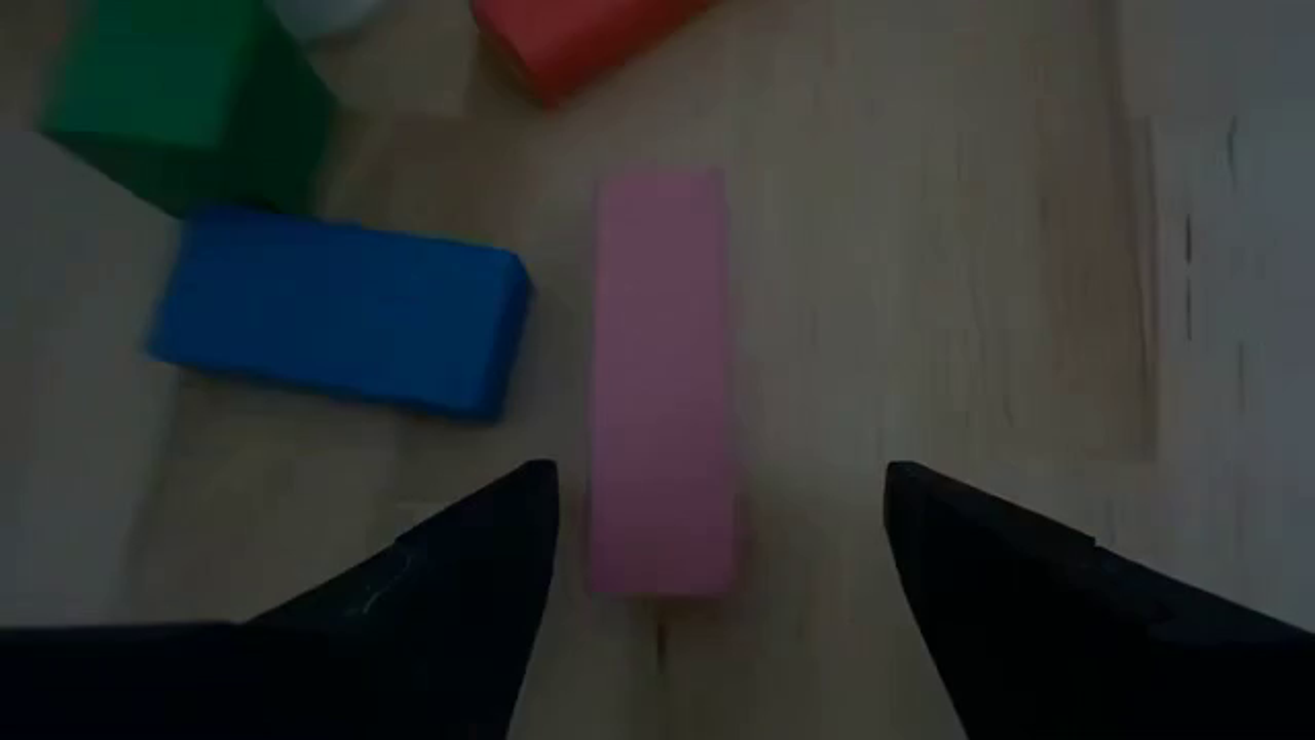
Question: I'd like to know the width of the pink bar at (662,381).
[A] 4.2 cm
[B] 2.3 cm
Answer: B

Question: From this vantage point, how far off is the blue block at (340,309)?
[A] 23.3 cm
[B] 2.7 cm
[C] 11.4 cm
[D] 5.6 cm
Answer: C

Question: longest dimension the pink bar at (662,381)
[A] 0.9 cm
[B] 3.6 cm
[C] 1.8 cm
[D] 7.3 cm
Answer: D

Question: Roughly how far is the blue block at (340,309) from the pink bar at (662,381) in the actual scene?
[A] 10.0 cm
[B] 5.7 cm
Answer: B

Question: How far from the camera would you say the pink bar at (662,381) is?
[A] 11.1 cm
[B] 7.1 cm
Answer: A

